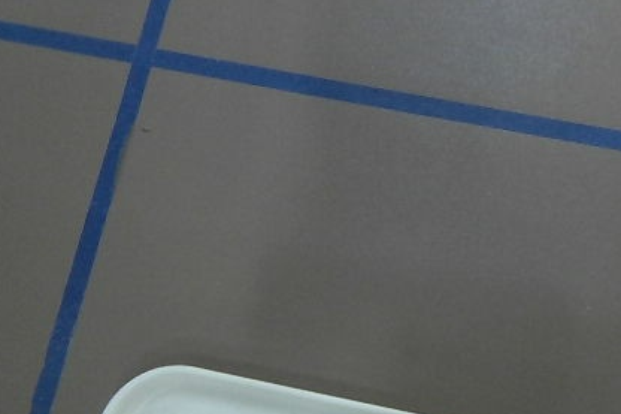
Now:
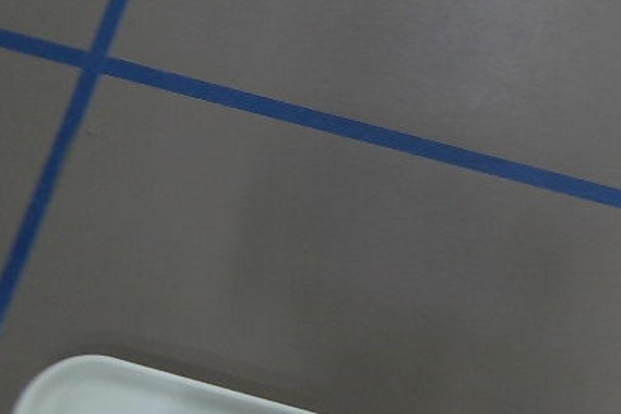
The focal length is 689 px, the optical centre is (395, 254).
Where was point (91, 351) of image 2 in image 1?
[170, 362]
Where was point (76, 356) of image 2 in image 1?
[155, 368]
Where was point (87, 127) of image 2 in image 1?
[144, 124]
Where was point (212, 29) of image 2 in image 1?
[267, 5]
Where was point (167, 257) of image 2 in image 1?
[242, 255]
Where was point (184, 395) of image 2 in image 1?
[274, 403]
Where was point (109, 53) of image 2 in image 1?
[158, 45]
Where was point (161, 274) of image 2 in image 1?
[237, 273]
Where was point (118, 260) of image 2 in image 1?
[190, 263]
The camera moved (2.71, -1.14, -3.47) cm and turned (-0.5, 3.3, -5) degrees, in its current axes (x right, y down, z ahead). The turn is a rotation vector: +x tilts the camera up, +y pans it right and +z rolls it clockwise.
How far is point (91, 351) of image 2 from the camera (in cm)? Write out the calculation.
In image 1: (170, 362)
Lens distortion: small
Corrected for the turn = (170, 362) rotated by (0.5, -3.3, 5) degrees = (117, 336)
Disparity in x = 117 - 91 = 26 px
Pixels from centre = 117 - 395 = -278 px
Depth = (focal length * move right - pixels from centre * move ahead) / disparity = (689 * 2.71 - (-278) * (-3.47)) / 26 = (1867.19 - 964.66) / 26 = 902.53 / 26 = 34.7 cm
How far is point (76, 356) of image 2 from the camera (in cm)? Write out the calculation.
In image 1: (155, 368)
Lens distortion: small
Corrected for the turn = (155, 368) rotated by (0.5, -3.3, 5) degrees = (101, 341)
Disparity in x = 101 - 76 = 25 px
Pixels from centre = 101 - 395 = -294 px
Depth = (focal length * move right - pixels from centre * move ahead) / disparity = (689 * 2.71 - (-294) * (-3.47)) / 25 = (1867.19 - 1020.18) / 25 = 847.01 / 25 = 33.9 cm
